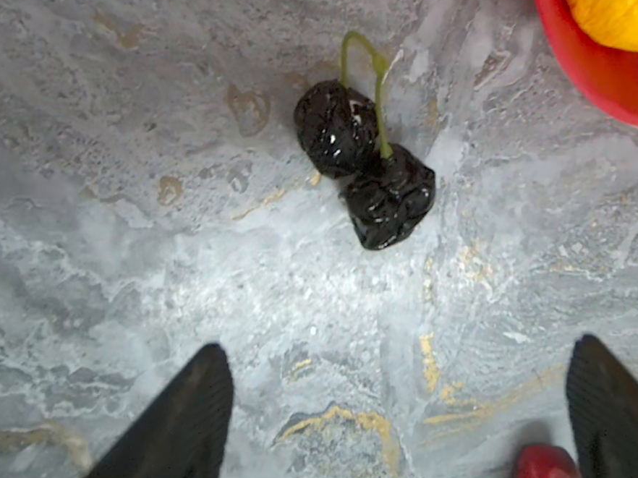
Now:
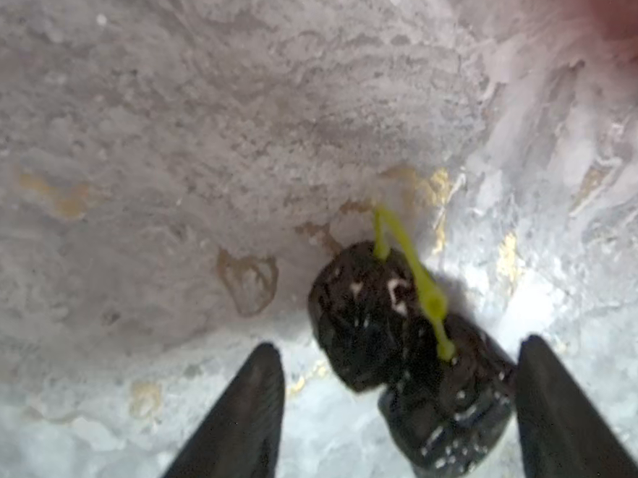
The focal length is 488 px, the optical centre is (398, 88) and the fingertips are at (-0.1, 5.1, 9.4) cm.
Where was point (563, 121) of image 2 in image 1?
[470, 20]
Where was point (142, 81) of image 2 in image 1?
out of view
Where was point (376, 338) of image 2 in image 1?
[340, 141]
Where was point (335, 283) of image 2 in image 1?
[314, 96]
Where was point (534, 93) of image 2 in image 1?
out of view
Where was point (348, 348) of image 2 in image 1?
[321, 139]
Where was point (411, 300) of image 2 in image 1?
[364, 116]
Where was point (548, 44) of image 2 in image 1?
out of view
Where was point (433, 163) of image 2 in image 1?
[381, 39]
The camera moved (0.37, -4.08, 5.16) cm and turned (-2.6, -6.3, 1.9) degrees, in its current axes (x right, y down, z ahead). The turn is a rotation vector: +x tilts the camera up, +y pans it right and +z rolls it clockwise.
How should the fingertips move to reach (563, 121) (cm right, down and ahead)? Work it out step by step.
Same point in image 1: (470, 20)
Lens distortion: small
With the camera's turn undone = (470, 20) rotated by (2.6, 6.3, -1.9) degrees = (524, -8)
Shift in y = -8 − 121 = -129 px
Pixels from centre = -8 − 88 = -96 px
Depth = (focal length × move down − pixels from centre × move ahead) ÷ shift = (488 × (-4.08) − (-96) × 5.16) ÷ (-129) = (-1991.04 − (-495.36)) ÷ (-129) = -1495.68 ÷ (-129) = 11.6 cm
Right of the camera = (x − centre x) × depth ÷ focal length = (563 − 398) × 11.6 ÷ 488 = 3.9 cm
Down from the camera = (y − centre y) × depth ÷ focal length = (121 − 88) × 11.6 ÷ 488 = 0.8 cm
Offset = (right, down, depth) − fingertips = (3.9, 0.8, 11.6) − (-0.1, 5.1, 9.4) = (4.0, -4.3, 2.2) cm
Is that point where the fingertips would close? no
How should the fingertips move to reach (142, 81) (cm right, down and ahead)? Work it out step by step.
Same point in image 1: out of view, so can't triangulate
Estimated depth ≈ 10.2 cm
Right of the camera = (x − centre x) × depth ÷ focal length = (142 − 398) × 10.2 ÷ 488 = -5.4 cm
Down from the camera = (y − centre y) × depth ÷ focal length = (81 − 88) × 10.2 ÷ 488 = -0.1 cm
Offset = (right, down, depth) − fingertips = (-5.4, -0.1, 10.2) − (-0.1, 5.1, 9.4) = (-5.3, -5.2, 0.8) cm
Is that point where the fingertips would close? no
